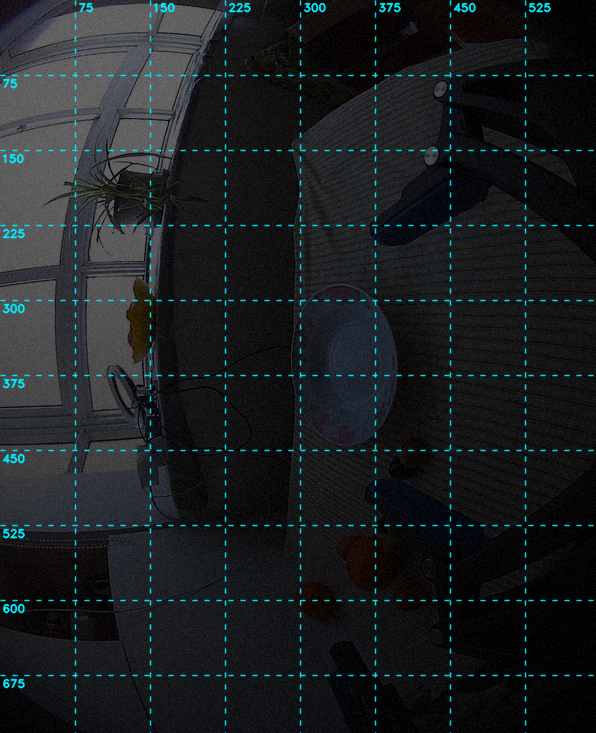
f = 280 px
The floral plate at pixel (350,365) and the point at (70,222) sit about 1.362 m from each other.
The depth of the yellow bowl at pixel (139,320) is 0.495 m.
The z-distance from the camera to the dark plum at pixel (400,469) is 0.249 m.
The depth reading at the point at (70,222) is 0.866 m.
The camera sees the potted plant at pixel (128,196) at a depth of 0.356 m.
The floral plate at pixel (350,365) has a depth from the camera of 0.324 m.
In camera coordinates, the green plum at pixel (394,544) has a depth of 0.240 m.
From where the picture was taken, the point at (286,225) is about 0.598 m away.
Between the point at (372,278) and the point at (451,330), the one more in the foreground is the point at (451,330).
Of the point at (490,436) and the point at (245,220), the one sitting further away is the point at (245,220).
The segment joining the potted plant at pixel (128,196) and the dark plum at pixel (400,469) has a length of 0.552 m.
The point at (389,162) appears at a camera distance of 0.239 m.
